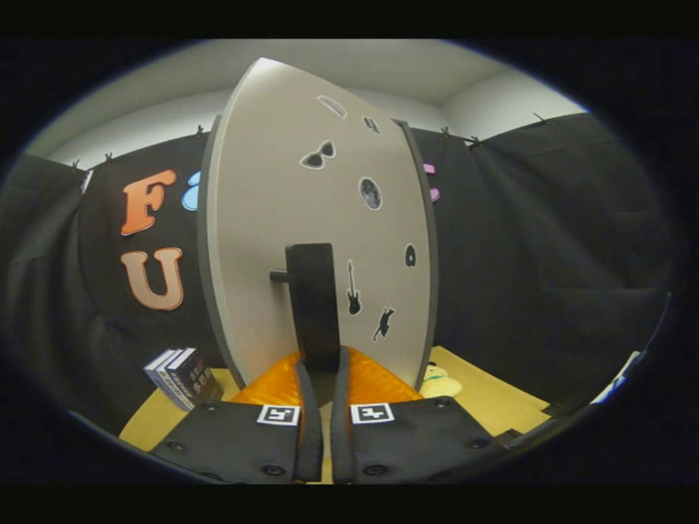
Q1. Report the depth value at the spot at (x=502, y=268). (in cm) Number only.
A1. 101.4

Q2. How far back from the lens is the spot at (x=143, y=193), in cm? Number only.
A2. 70.2

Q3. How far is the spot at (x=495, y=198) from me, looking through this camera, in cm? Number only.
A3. 101.4

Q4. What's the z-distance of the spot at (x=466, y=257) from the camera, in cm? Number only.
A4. 103.2

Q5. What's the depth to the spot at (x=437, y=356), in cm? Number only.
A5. 89.5

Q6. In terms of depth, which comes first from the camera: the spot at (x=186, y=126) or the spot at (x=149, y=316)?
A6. spot at (x=149, y=316)

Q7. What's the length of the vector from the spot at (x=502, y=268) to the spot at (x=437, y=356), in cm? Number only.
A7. 58.6

